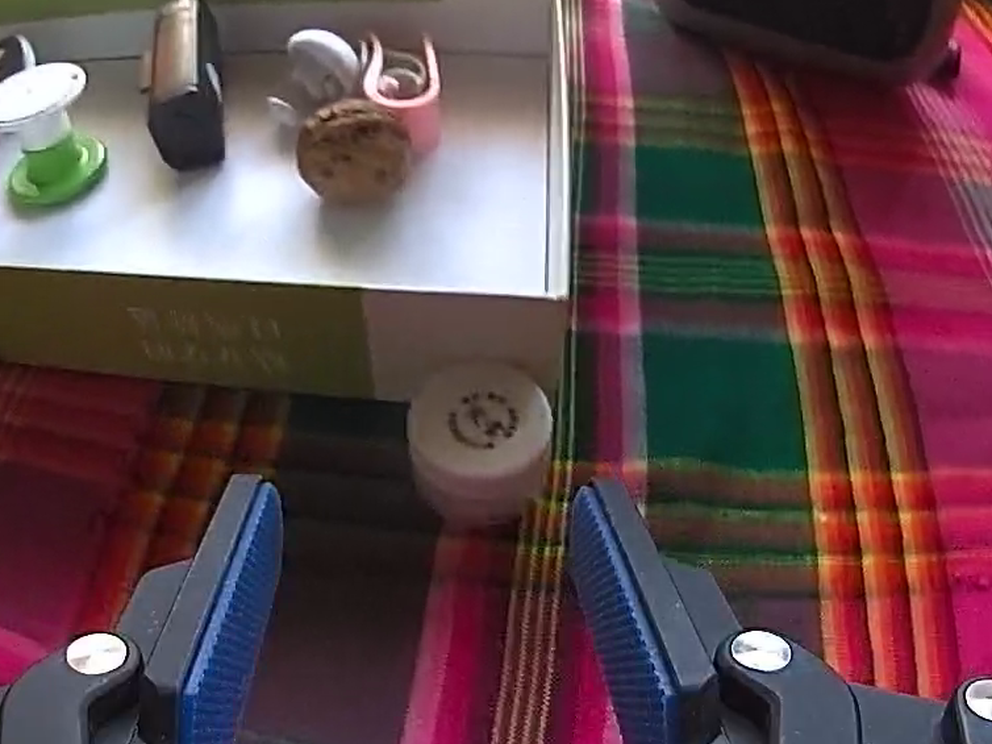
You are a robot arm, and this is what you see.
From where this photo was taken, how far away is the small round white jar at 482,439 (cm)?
14.3 cm
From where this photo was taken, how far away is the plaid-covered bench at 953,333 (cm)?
17.6 cm
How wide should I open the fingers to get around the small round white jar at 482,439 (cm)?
2.6 cm
